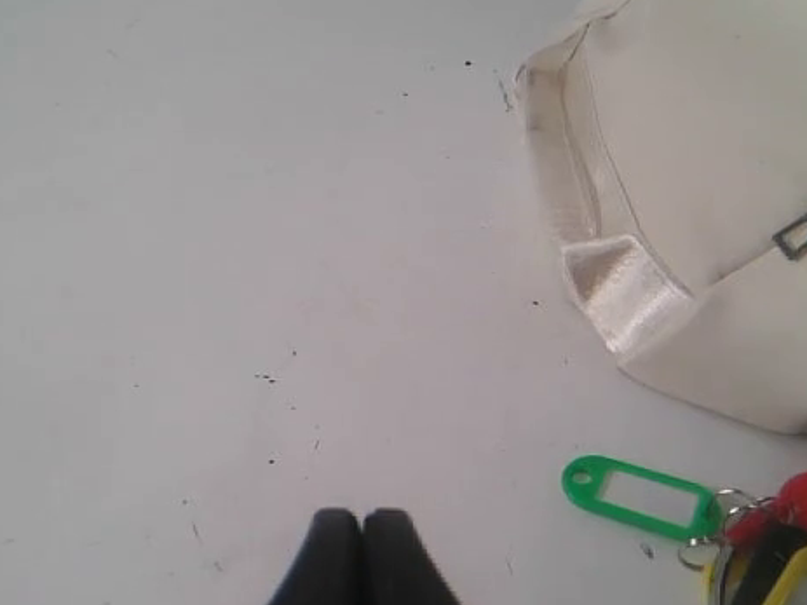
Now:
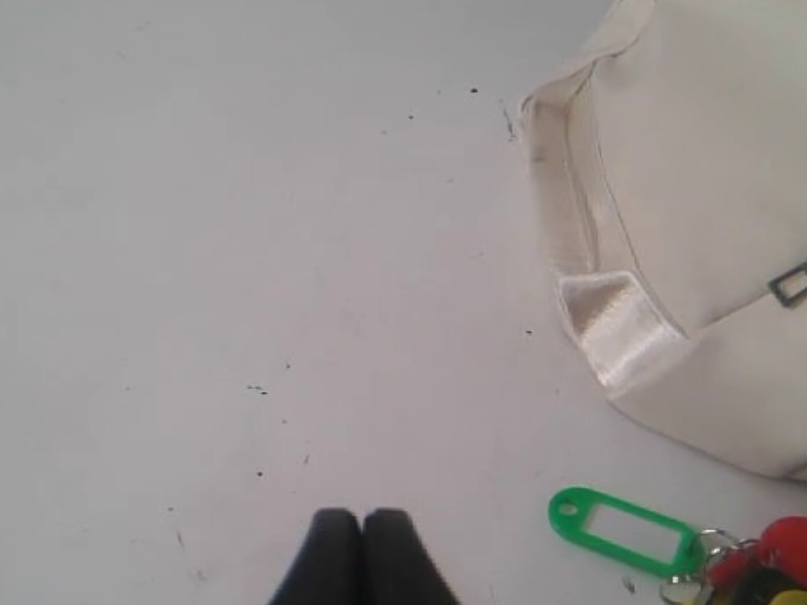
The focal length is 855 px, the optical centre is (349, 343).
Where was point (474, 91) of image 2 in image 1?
[469, 64]
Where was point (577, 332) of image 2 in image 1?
[583, 299]
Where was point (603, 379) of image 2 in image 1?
[612, 345]
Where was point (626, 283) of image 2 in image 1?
[629, 247]
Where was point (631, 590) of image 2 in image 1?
[650, 555]
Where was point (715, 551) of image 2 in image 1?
[733, 511]
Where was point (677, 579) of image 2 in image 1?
[695, 542]
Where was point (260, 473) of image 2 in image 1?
[272, 460]
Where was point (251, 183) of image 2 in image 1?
[249, 173]
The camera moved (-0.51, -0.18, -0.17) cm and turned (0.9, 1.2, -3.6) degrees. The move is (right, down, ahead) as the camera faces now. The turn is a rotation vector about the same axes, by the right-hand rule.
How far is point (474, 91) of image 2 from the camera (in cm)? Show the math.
In image 1: (469, 64)
Lens distortion: small
With the camera's turn undone = (469, 64) rotated by (-0.9, -1.2, 3.6) degrees = (467, 87)
Shift in x = 467 - 474 = -7 px, too small to triangulate
Depth ~ 49.8 cm
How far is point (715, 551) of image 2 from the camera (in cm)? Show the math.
In image 1: (733, 511)
Lens distortion: small
With the camera's turn undone = (733, 511) rotated by (-0.9, -1.2, 3.6) degrees = (701, 547)
Shift in x = 701 - 715 = -14 px
Pixels from centre = 701 - 349 = 352 px
Depth = (focal length * move right - pixels from centre * move ahead) / shift = (855 * (-0.51) - 352 * (-0.17)) / (-14) = (-436.05 - (-59.84)) / (-14) = -376.21 / (-14) = 26.9 cm
